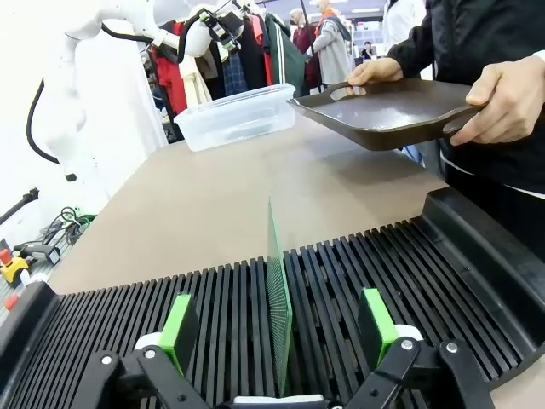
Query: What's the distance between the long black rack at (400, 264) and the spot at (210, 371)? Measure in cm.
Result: 16.4 centimeters.
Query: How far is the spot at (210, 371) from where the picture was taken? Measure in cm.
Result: 17.7 centimeters.
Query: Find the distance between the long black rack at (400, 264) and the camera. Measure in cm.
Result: 23.1 centimeters.
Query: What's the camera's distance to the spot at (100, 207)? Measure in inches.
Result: 35.6 inches.
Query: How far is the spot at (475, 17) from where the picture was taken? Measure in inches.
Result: 12.7 inches.
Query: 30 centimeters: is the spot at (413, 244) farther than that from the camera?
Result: No.
